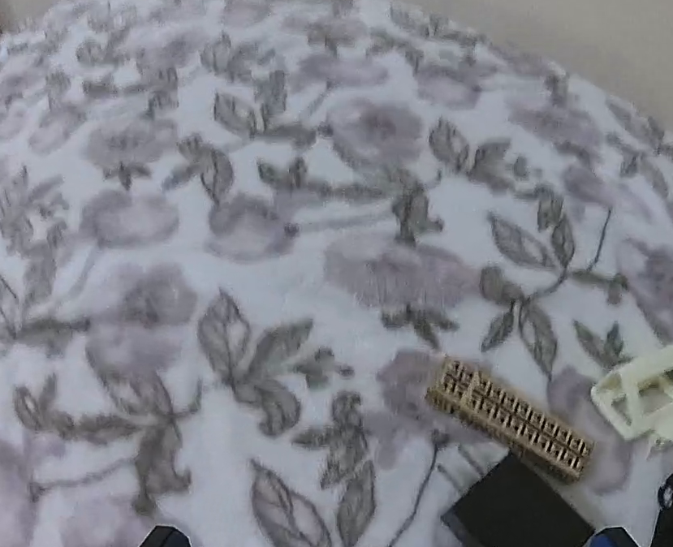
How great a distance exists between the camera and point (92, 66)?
0.40 m

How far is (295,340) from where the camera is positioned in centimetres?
23.9

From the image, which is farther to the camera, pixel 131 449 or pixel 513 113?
pixel 513 113

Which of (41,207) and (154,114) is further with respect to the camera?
(154,114)

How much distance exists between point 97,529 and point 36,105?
36.3 cm

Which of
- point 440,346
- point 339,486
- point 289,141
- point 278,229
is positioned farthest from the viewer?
point 289,141

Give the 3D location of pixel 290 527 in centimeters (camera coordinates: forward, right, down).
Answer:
(19.0, -2.1, 10.5)

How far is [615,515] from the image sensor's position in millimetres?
189

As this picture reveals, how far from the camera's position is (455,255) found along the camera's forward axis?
270 mm

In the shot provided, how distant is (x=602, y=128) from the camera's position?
1.144 ft

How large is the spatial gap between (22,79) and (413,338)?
0.46 meters

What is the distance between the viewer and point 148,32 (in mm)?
426

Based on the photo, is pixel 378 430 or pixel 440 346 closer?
pixel 378 430

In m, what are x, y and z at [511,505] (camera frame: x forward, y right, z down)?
(0.171, 0.068, 0.089)

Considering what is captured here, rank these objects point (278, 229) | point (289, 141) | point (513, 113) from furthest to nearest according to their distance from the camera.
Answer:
point (513, 113)
point (289, 141)
point (278, 229)

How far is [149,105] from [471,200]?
0.25m

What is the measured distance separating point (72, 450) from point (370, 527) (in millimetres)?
147

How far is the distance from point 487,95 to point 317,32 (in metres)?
0.16

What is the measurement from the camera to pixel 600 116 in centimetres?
35.8

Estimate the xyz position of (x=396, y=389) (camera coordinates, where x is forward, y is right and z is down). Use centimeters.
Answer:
(22.6, 2.8, 5.4)

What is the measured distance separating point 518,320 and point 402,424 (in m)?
0.09

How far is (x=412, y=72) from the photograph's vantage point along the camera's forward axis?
0.37 m

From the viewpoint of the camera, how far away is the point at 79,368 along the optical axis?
9.08 inches
